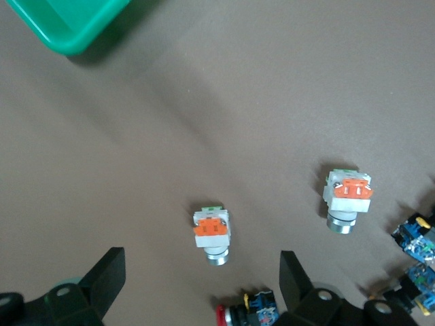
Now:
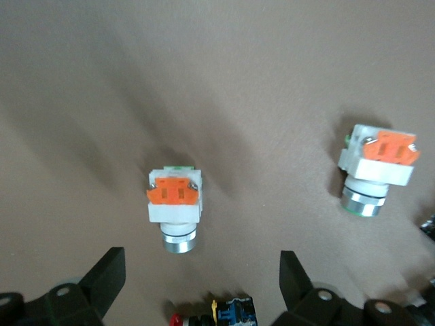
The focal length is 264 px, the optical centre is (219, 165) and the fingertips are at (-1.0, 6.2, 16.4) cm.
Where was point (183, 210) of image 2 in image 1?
[218, 239]
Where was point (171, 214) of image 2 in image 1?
[210, 241]
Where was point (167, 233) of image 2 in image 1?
[209, 253]
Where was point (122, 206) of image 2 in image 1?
[176, 235]
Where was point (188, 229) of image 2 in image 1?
[222, 249]
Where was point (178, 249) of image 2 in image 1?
[217, 263]
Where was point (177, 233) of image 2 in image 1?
[216, 252]
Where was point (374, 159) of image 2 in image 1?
[342, 197]
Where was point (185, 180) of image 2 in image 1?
[217, 220]
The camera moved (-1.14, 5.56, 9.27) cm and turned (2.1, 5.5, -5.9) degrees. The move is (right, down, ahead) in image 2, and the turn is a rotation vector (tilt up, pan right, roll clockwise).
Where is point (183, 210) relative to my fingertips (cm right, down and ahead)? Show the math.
Match in image 1: (218, 239)
Lens distortion: small
Without the rotation = (218, 239) rotated by (-2.1, -5.5, 5.9) degrees = (184, 248)
Shift in y = 248 - 210 = 38 px
Pixels from centre = 248 - 165 = 83 px
Depth = (focal length × move down - pixels from centre × move ahead) / shift = (264 × 5.56 - 83 × 9.27) / 38 = (1467.84 - 769.41) / 38 = 698.43 / 38 = 18.4 cm
Right of the camera = (x - centre x) × depth / focal length = (183 - 219) × 18.4 / 264 = -2.5 cm
Down from the camera = (y - centre y) × depth / focal length = (210 - 165) × 18.4 / 264 = 3.1 cm
From the fingertips = (right, down, depth) - fingertips = (-2.5, 3.1, 18.4) - (-1.0, 6.2, 16.4) = (-1.5, -3.1, 2.0) cm
If I closed now, would that point be between the fingertips? no
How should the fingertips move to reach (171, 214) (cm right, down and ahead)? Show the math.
Match in image 1: (210, 241)
Lens distortion: small
Without the rotation = (210, 241) rotated by (-2.1, -5.5, 5.9) degrees = (176, 250)
Shift in y = 250 - 214 = 36 px
Pixels from centre = 250 - 165 = 85 px
Depth = (focal length × move down - pixels from centre × move ahead) / shift = (264 × 5.56 - 85 × 9.27) / 36 = (1467.84 - 787.95) / 36 = 679.89 / 36 = 18.9 cm
Right of the camera = (x - centre x) × depth / focal length = (171 - 219) × 18.9 / 264 = -3.4 cm
Down from the camera = (y - centre y) × depth / focal length = (214 - 165) × 18.9 / 264 = 3.5 cm
From the fingertips = (right, down, depth) - fingertips = (-3.4, 3.5, 18.9) - (-1.0, 6.2, 16.4) = (-2.4, -2.7, 2.5) cm
If I closed now, would that point be between the fingertips? no
